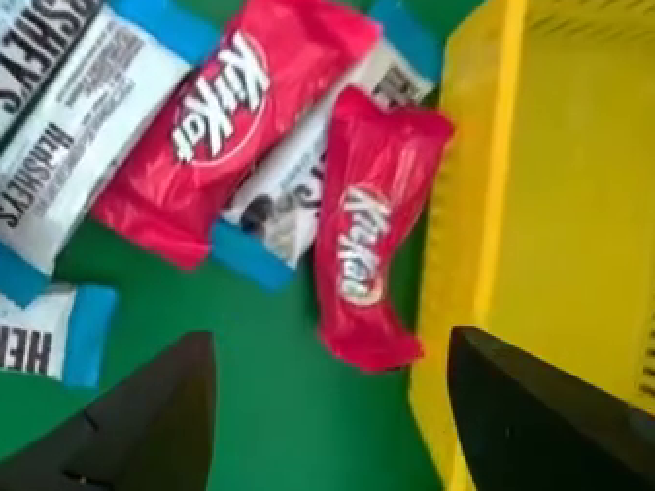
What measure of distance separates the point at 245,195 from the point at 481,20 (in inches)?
3.11

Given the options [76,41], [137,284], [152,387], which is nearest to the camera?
[152,387]

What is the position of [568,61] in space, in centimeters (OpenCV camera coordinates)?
(7.8, -6.0, 21.6)

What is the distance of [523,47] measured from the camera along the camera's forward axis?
0.683 feet

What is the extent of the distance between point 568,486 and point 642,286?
0.618 feet

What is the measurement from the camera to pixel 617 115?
0.226 meters

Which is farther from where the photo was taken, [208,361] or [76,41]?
[76,41]

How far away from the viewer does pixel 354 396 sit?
0.220 m

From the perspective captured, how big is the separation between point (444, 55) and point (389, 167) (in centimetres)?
4.5

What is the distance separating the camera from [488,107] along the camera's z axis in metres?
0.161

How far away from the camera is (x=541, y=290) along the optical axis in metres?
0.230

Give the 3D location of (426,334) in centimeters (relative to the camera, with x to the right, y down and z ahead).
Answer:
(3.1, 2.8, 20.3)

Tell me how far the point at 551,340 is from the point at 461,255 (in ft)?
0.264

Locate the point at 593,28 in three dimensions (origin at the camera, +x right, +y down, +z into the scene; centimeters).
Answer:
(7.9, -6.5, 19.8)

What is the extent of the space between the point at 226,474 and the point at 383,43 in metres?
0.149

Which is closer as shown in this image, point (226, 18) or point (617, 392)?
point (226, 18)

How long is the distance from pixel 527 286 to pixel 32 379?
0.553ft

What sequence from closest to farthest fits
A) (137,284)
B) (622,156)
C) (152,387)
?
(152,387) → (137,284) → (622,156)

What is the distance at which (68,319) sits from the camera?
18.1 centimetres

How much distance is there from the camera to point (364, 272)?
0.187m

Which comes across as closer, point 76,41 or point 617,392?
point 76,41

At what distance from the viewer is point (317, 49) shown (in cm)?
18.1

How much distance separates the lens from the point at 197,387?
8.5 centimetres
